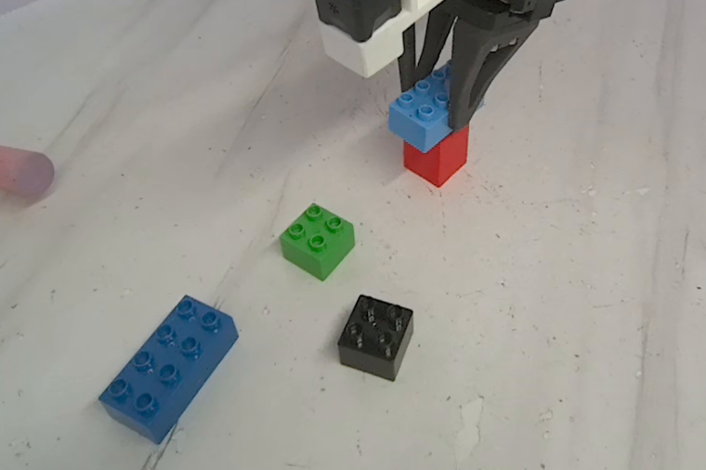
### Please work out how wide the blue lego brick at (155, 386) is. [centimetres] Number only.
3.6

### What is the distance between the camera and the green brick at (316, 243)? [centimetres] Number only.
37.4

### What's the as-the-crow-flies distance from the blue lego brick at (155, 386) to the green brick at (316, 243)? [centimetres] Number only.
11.0

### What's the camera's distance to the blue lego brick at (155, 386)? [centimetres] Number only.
31.2

